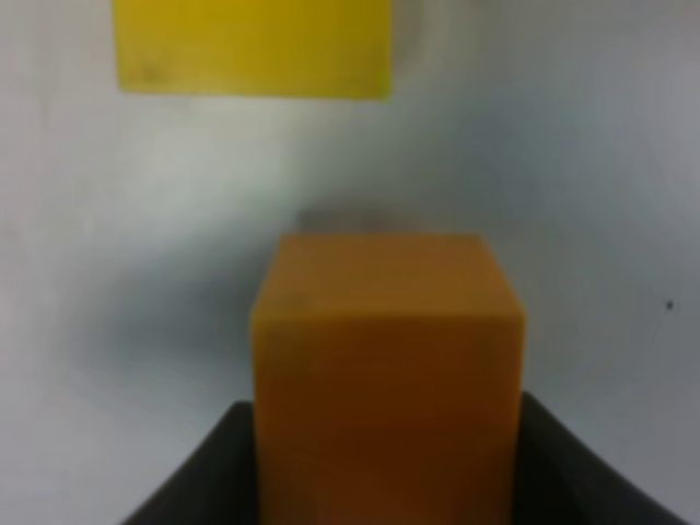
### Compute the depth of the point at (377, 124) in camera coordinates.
136 mm

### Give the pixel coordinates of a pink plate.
The camera can't see the pink plate from here.

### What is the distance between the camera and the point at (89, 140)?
136 mm

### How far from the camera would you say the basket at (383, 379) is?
This photo doesn't show any basket.

